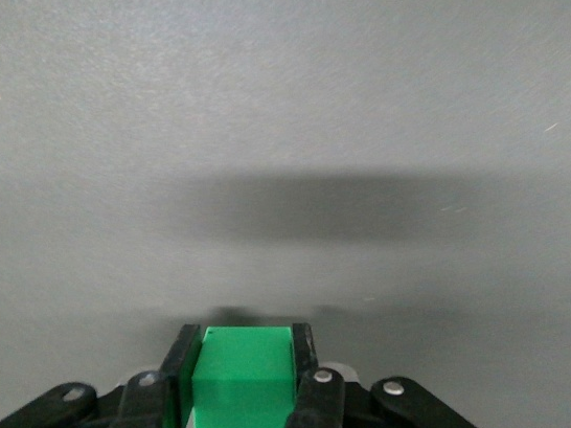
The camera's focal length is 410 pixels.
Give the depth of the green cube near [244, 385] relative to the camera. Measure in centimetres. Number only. 13
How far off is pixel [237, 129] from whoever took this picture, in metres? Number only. 0.17
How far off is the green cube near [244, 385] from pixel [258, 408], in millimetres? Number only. 9
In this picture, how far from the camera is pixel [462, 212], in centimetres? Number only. 18
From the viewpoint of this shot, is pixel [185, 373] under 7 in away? yes
